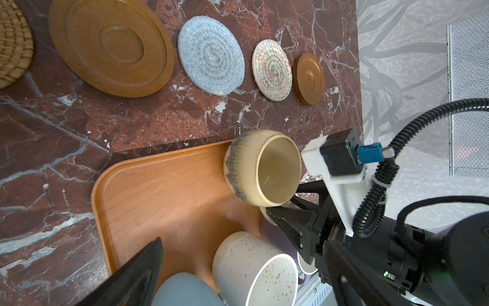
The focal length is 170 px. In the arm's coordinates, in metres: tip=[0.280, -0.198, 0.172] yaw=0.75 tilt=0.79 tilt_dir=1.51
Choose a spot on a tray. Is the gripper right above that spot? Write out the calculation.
Tray: at (158, 190)
Going straight down, the gripper lands at: (168, 199)
Gap right in the picture: about -0.012 m
Gap up in the picture: about 0.011 m
Picture right, in the arm's axes = (cos(yaw), sin(yaw)) = (cos(0.75), sin(0.75)) = (0.732, 0.682)
Picture up, in the arm's axes = (-sin(yaw), cos(yaw)) = (-0.682, 0.732)
Move = gap right * picture right + gap up * picture up = -0.012 * (0.732, 0.682) + 0.011 * (-0.682, 0.732) = (-0.016, 0.000) m
New position = tip + move = (0.280, -0.198) + (-0.016, 0.000) = (0.264, -0.198) m
Length of the move = sqrt((-0.016)^2 + 0.000^2) = 0.016 m
Lined up (within 0.02 m)? 0.016 < 0.02, so yes
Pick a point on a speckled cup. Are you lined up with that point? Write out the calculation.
Speckled cup: at (246, 267)
Going straight down, the gripper lands at: (168, 199)
Gap right in the picture: about 0.069 m
Gap up in the picture: about -0.070 m
Picture right, in the arm's axes = (cos(yaw), sin(yaw)) = (cos(0.75), sin(0.75)) = (0.732, 0.682)
Picture up, in the arm's axes = (-sin(yaw), cos(yaw)) = (-0.682, 0.732)
Move = gap right * picture right + gap up * picture up = 0.069 * (0.732, 0.682) + (-0.070) * (-0.682, 0.732) = (0.098, -0.004) m
New position = tip + move = (0.280, -0.198) + (0.098, -0.004) = (0.378, -0.202) m
Length of the move = sqrt(0.098^2 + (-0.004)^2) = 0.098 m
Lined up (within 0.02 m)? 0.098 >= 0.02, so no
